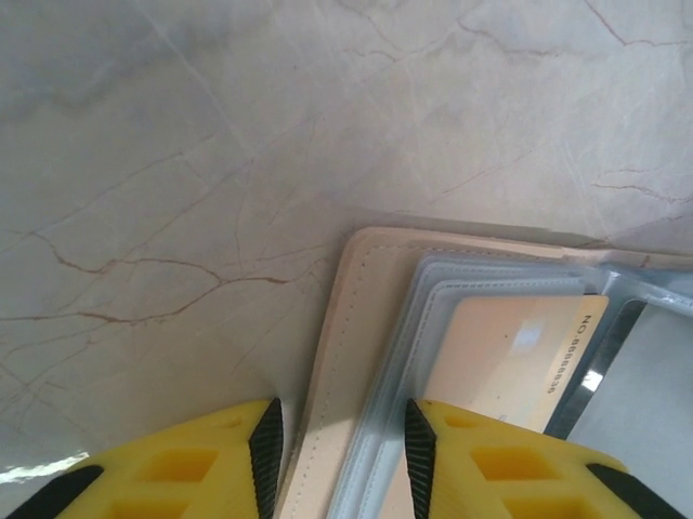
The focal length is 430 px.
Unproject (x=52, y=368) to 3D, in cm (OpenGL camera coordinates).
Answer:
(-4.6, -1.7, -6.8)

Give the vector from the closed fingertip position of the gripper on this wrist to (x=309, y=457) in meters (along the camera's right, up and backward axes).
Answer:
(-0.008, -0.012, -0.008)

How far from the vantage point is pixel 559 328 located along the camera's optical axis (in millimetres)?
106

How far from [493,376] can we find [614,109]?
6.9cm

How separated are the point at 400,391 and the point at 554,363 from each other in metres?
0.048

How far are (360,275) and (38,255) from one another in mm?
53

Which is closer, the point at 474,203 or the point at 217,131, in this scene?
the point at 217,131

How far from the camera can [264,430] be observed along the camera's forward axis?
3.02 inches

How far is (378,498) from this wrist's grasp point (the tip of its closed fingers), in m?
0.034

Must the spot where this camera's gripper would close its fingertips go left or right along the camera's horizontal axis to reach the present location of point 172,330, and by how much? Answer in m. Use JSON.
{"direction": "left", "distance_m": 0.030}

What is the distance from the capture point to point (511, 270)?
9.5 cm

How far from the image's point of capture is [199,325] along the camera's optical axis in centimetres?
7.6

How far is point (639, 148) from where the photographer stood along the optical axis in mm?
107

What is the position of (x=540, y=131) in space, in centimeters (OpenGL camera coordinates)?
(4.3, 2.8, -9.1)

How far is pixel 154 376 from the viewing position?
0.076m

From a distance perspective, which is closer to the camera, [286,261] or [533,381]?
[286,261]

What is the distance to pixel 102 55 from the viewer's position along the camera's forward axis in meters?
0.054

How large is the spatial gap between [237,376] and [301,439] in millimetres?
26

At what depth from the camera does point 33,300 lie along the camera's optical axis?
0.204ft

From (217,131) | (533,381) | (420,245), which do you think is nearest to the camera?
(217,131)

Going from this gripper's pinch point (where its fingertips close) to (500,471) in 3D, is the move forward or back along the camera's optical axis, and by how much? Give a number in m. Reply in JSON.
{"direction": "back", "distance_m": 0.023}

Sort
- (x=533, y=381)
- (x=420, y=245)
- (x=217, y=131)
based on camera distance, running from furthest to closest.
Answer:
(x=533, y=381) → (x=420, y=245) → (x=217, y=131)

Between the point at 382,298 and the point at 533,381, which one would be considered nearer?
the point at 382,298

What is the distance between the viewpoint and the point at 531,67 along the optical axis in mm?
83

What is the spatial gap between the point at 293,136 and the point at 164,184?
0.070 ft

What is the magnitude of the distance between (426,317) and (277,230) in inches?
1.39

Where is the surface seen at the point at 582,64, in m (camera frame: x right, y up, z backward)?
(0.050, 0.041, -0.088)
